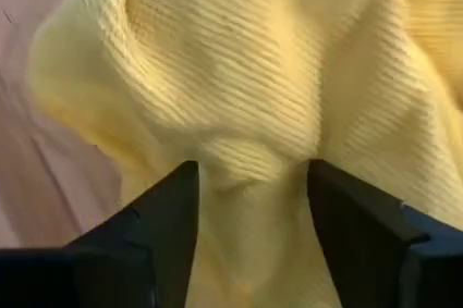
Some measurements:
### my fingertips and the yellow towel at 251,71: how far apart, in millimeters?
That's about 35 millimeters.

